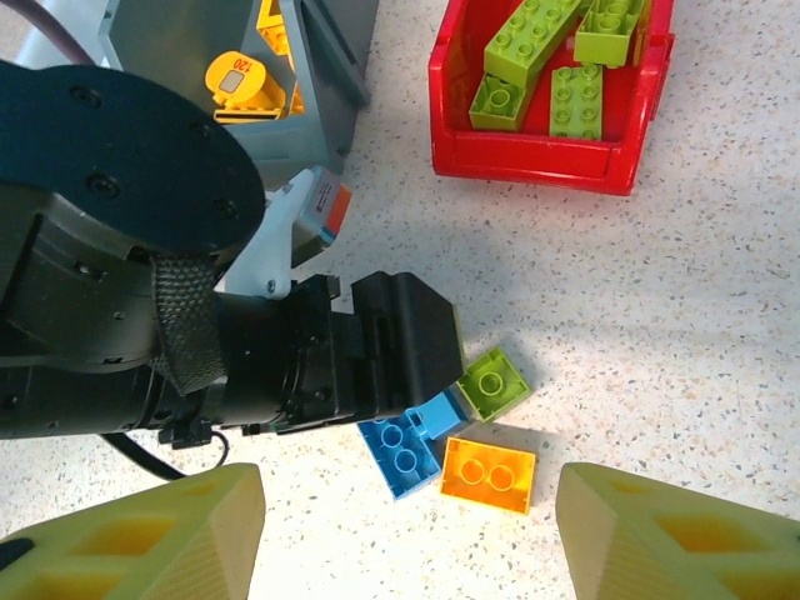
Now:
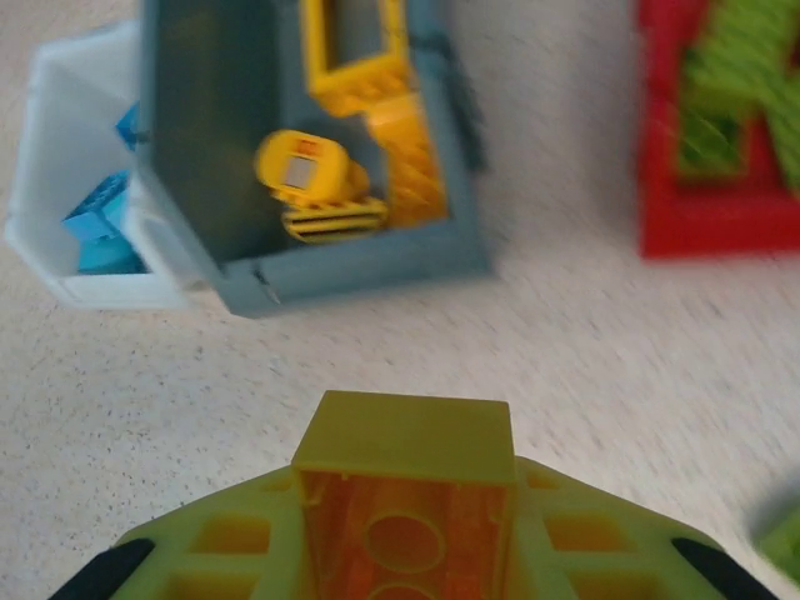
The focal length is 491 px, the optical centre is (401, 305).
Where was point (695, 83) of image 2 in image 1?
[484, 50]
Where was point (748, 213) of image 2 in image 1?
[492, 137]
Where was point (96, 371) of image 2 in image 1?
hidden
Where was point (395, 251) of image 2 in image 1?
[267, 132]
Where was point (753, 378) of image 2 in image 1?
[496, 269]
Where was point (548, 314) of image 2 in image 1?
[378, 211]
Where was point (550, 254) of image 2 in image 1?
[392, 170]
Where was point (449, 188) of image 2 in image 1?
[300, 84]
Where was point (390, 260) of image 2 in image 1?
[264, 139]
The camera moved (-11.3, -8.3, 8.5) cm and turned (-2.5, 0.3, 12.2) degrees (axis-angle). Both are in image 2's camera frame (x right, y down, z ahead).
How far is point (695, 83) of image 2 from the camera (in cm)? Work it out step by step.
Match in image 1: (484, 50)
Lens distortion: small
Corrected for the turn = (484, 50) rotated by (2.5, -0.3, -12.2) degrees = (424, 11)
Disparity in x = 424 − 695 = -271 px
Pixels from centre = 424 − 401 = 23 px
Depth = (focal length × move right − pixels from centre × move ahead) ÷ disparity = (491 × (-11.3) − 23 × 8.5) ÷ (-271) = (-5548.3 − 195.5) ÷ (-271) = -5743.8 ÷ (-271) = 21.2 cm
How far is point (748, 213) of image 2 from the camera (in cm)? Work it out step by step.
Match in image 1: (492, 137)
Lens distortion: small
Corrected for the turn = (492, 137) rotated by (2.5, -0.3, -12.2) degrees = (450, 97)
Disparity in x = 450 − 748 = -298 px
Pixels from centre = 450 − 401 = 49 px
Depth = (focal length × move right − pixels from centre × move ahead) ÷ disparity = (491 × (-11.3) − 49 × 8.5) ÷ (-298) = (-5548.3 − 416.5) ÷ (-298) = -5964.8 ÷ (-298) = 20.0 cm
